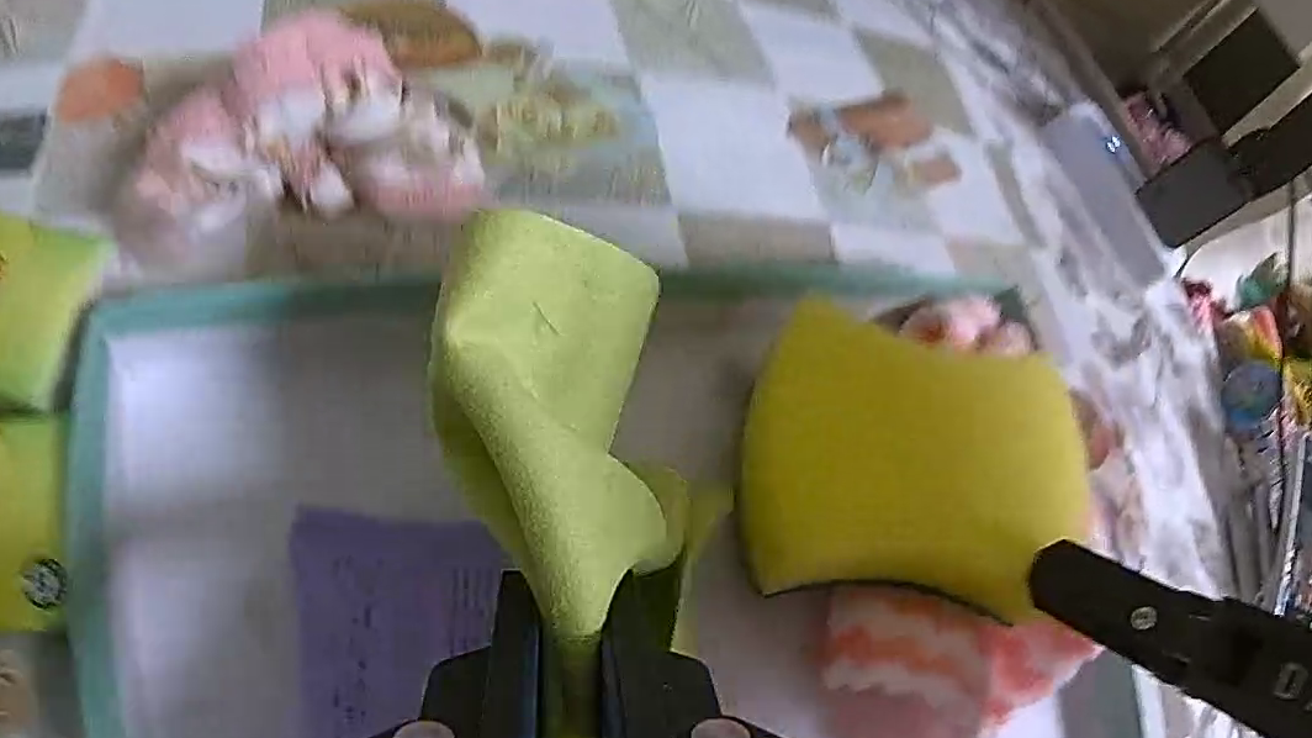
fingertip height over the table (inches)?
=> 2 inches.
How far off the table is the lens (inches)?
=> 7 inches.
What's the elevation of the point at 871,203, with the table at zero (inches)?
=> 0 inches.
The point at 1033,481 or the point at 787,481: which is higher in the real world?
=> The point at 1033,481.
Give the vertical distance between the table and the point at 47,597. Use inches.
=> 1 inch.
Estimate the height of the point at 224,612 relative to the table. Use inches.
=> 0 inches.
